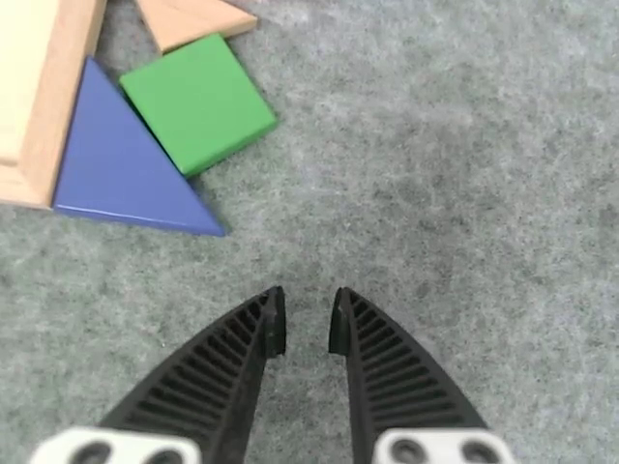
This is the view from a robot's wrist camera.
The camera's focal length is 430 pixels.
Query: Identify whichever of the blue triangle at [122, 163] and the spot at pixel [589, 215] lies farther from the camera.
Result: The spot at pixel [589, 215].
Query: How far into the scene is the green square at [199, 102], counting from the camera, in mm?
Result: 137 mm.
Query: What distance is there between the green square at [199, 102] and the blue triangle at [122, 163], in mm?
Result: 30 mm.
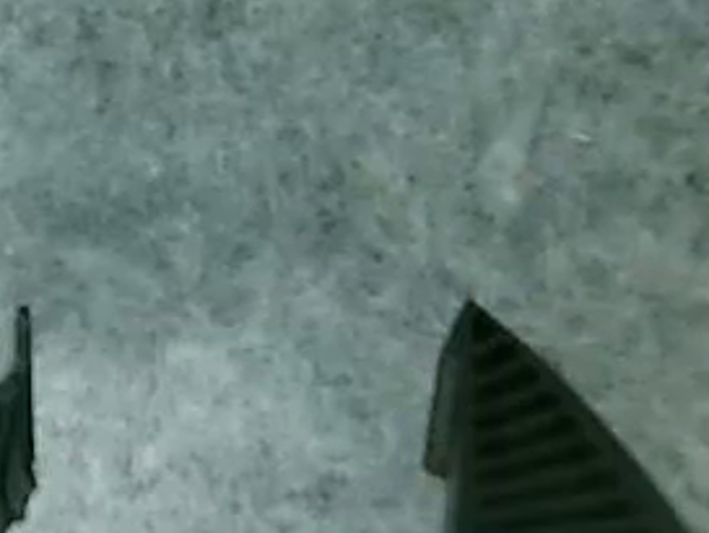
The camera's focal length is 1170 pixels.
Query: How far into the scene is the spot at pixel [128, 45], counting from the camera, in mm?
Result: 114 mm.
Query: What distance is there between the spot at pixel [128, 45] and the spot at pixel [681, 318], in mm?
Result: 66 mm.
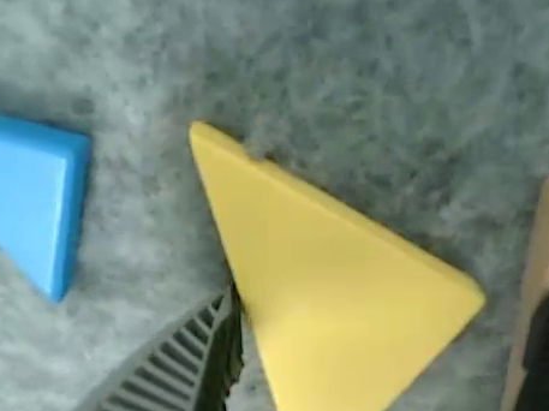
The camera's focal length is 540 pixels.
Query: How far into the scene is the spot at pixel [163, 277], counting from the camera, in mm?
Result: 112 mm.
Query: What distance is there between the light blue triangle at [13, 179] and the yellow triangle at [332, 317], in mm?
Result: 66 mm.
